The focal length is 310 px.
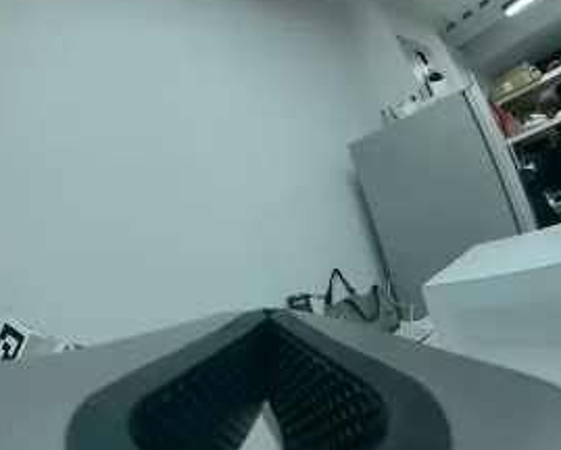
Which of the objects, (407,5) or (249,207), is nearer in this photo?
(249,207)

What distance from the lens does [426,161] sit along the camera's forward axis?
104.3 centimetres

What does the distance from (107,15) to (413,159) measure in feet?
4.115

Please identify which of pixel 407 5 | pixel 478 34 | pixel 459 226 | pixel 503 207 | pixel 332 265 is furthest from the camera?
pixel 478 34

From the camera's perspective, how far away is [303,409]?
0.298 feet

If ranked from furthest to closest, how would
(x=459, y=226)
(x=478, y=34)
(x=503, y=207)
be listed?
(x=478, y=34) > (x=459, y=226) > (x=503, y=207)

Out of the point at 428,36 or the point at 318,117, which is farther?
the point at 428,36

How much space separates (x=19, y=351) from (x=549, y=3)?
4298 mm

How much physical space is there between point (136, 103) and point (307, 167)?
69.8 centimetres

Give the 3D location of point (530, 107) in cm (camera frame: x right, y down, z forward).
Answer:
(275.2, -116.4, 276.6)

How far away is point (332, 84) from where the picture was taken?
1.501 meters

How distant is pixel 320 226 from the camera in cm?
123.9

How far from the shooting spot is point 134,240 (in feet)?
2.829

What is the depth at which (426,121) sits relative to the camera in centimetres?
101.8

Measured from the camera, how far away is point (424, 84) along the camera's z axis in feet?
5.169

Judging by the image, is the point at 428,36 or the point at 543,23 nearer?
the point at 428,36

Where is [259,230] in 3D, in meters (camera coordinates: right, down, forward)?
(-0.071, 0.019, 1.091)

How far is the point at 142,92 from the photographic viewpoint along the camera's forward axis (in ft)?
3.117

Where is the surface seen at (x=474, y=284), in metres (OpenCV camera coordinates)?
(0.362, 0.123, 0.553)

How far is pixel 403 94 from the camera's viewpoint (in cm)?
158.4

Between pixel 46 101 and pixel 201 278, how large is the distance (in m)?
0.715

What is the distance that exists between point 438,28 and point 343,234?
3.094m

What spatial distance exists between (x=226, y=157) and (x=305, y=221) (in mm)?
383
